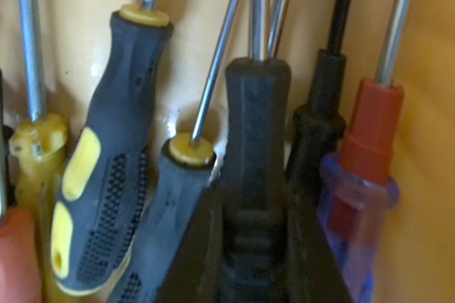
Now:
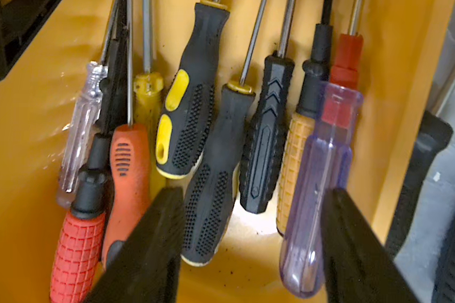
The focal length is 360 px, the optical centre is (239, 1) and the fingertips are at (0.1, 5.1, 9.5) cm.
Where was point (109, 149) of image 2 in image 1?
out of view
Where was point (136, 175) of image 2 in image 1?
out of view
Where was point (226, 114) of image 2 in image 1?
[167, 198]
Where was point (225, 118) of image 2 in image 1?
[165, 204]
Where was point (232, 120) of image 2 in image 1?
[177, 209]
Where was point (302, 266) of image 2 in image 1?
out of view
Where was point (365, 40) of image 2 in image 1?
[407, 88]
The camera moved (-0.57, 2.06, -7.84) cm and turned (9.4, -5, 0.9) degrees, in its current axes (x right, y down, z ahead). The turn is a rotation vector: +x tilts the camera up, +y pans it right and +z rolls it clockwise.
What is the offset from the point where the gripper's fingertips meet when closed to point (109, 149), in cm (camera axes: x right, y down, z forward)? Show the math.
In image 1: out of view, so can't triangulate
Estimated depth ≈ 17.2 cm
Right of the camera ≈ -6.2 cm
Down from the camera ≈ 6.6 cm
Offset = (right, down, depth) − fingertips = (-6.2, 6.6, 17.2) − (0.1, 5.1, 9.5) = (-6.3, 1.5, 7.7) cm
Between the fingers? no
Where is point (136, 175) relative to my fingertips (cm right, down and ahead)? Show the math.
In image 1: out of view, so can't triangulate
Estimated depth ≈ 16.9 cm
Right of the camera ≈ -4.8 cm
Down from the camera ≈ 7.6 cm
Offset = (right, down, depth) − fingertips = (-4.8, 7.6, 16.9) − (0.1, 5.1, 9.5) = (-4.9, 2.5, 7.4) cm
Between the fingers? no
